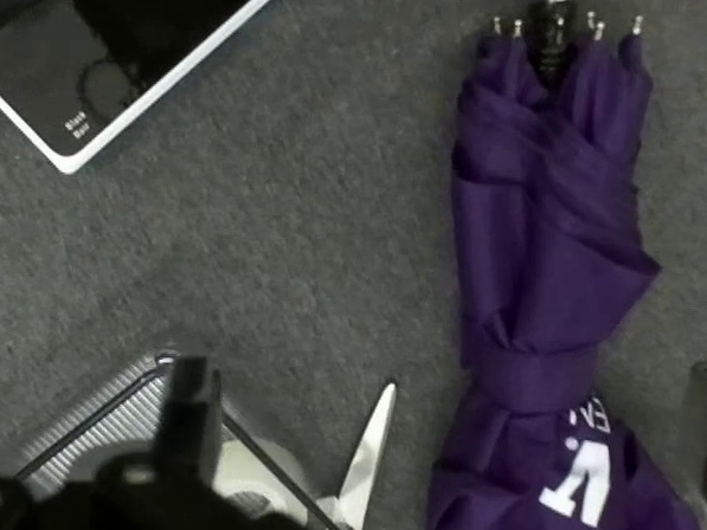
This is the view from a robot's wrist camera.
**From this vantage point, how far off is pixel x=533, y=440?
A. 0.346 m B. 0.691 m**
A

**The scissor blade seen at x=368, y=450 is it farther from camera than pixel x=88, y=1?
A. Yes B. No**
A

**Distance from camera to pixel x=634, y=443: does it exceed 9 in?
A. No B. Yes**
B

